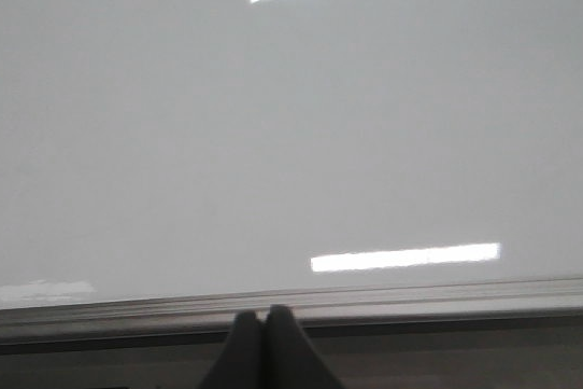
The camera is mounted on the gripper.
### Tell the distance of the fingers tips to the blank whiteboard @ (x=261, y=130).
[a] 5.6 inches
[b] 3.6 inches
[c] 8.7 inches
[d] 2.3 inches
c

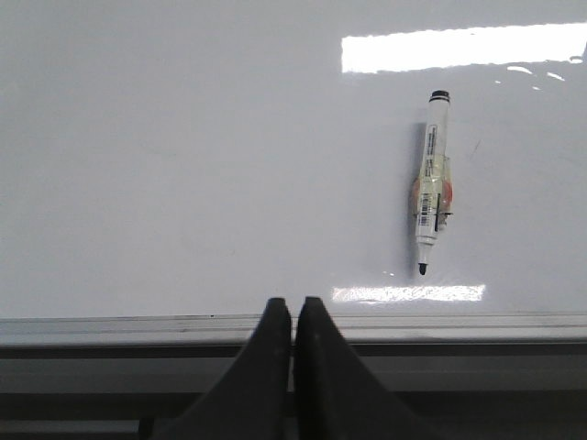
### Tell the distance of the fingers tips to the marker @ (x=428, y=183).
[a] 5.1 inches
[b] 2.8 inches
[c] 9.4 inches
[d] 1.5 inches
c

